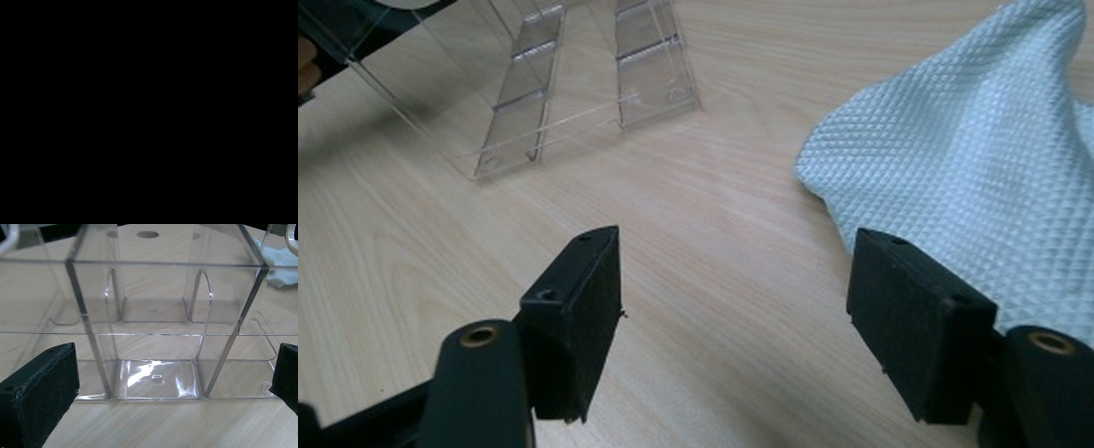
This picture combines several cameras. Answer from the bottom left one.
Find the depth of the surface at 191,437. Measure in centimetres. Digits only. -> 15.3
Report the point-to-point distance between the surface at 193,409 and the surface at 133,399. Measure in centimetres. Digits only. -> 5.2
How far off is the surface at 143,382 from whoever took this picture in centimetres? Digits only. -> 18.4
Quick one: depth of the surface at 193,409 in centimetres? Digits only. -> 16.8
